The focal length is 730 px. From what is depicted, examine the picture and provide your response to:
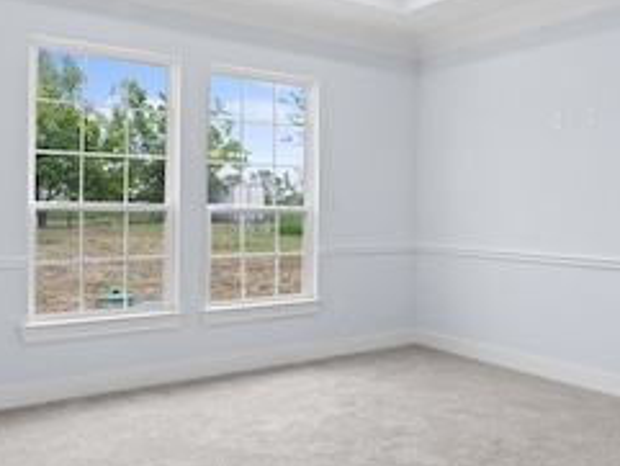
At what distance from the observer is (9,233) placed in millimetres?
4877

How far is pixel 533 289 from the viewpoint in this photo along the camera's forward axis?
5.16 metres

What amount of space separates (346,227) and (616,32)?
8.80 feet

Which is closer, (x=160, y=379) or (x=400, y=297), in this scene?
(x=160, y=379)

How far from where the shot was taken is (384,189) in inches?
246

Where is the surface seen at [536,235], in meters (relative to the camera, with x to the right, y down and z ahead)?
(1.68, 0.02, 5.14)

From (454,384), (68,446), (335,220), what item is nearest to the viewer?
(68,446)

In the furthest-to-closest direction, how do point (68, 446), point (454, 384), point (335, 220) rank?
point (335, 220) > point (454, 384) > point (68, 446)

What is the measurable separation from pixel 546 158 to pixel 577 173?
31 centimetres

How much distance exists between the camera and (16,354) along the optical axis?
492 centimetres

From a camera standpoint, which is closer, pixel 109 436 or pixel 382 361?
pixel 109 436

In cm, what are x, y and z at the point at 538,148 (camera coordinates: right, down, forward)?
(168, -62, 506)

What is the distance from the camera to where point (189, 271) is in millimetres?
5422

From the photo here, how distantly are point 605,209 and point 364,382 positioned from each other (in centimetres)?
204

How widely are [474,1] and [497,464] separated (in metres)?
3.29

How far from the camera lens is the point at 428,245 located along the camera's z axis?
625 cm

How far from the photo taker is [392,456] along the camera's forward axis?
359 cm

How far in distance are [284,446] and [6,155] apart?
2461 millimetres

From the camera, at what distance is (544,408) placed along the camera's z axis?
425cm

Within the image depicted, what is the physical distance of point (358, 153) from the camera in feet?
20.1

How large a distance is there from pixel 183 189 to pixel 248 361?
1.34 meters

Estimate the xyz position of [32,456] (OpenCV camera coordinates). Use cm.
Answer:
(-127, 107, 396)
